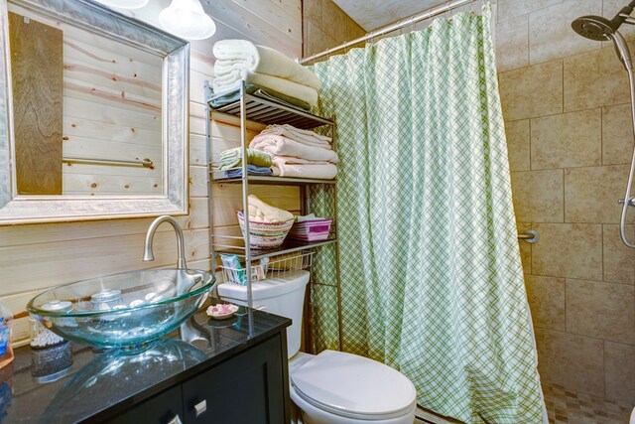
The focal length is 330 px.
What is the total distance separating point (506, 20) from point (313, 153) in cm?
153

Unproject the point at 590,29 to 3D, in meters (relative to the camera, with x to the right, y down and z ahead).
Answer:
(1.14, -0.76, 1.37)

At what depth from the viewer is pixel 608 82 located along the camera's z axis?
1.68m

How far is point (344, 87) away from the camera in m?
1.66

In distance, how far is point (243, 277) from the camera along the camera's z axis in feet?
4.21

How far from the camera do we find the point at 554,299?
1.87 m

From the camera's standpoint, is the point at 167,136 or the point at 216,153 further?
the point at 216,153

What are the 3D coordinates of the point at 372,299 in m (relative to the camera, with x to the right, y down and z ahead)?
(0.27, 0.43, 1.62)

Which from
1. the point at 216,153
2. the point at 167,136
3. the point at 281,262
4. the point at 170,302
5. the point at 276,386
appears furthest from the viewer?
the point at 281,262

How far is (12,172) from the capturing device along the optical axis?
0.83 meters

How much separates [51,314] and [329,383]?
0.89 m

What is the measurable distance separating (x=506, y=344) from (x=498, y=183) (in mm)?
628

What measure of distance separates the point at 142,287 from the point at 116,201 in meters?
0.29

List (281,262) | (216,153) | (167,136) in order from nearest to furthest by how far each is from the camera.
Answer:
(167,136) → (216,153) → (281,262)

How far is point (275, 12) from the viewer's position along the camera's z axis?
5.50 ft

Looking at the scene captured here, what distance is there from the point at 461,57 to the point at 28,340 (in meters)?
1.75

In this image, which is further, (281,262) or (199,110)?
(281,262)

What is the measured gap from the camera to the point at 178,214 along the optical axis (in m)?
1.18

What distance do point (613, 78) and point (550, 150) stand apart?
425mm

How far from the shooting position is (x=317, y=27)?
6.40 ft

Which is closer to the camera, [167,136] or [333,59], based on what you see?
[167,136]

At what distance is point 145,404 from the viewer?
64cm

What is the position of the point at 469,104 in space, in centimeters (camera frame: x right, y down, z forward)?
(61, -43, 131)
